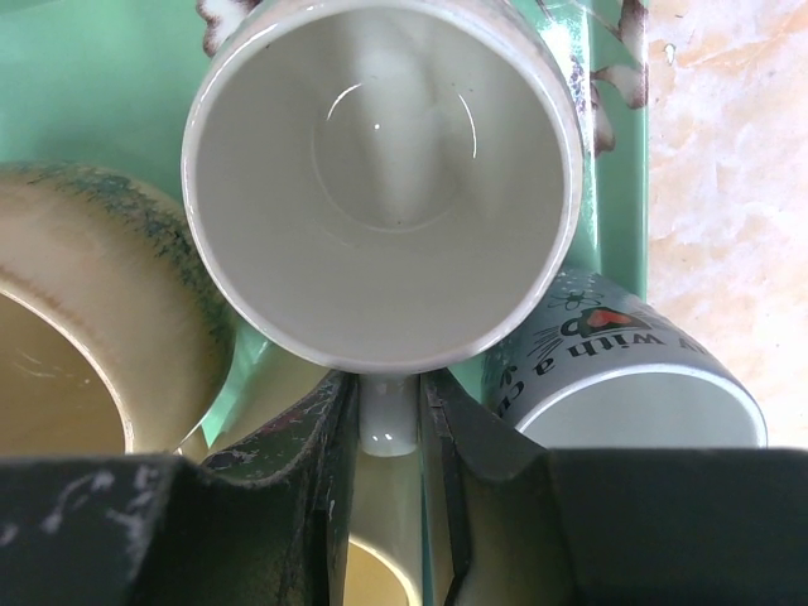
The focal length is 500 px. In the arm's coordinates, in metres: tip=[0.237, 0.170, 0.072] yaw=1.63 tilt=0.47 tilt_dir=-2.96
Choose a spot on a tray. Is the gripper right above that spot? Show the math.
Tray: pixel (102, 75)
Where the gripper would land: (391, 374)
Error right in the picture ≈ -0.103 m
Error up in the picture ≈ 0.084 m
Picture right, in the arm's axes = (cos(yaw), sin(yaw)) = (cos(1.63), sin(1.63)) = (-0.059, 0.998)
Picture up, in the arm's axes = (-sin(yaw), cos(yaw)) = (-0.998, -0.059)
Move = error right · picture right + error up · picture up = -0.103 · (-0.059, 0.998) + 0.084 · (-0.998, -0.059) = (-0.078, -0.108) m
Target = tip + move = (0.237, 0.170) + (-0.078, -0.108) = (0.159, 0.062) m
Length of the move = √((-0.078)² + (-0.108)²) = 0.133 m
Lined up (within 0.02 m)? 0.133 ≥ 0.02, so no
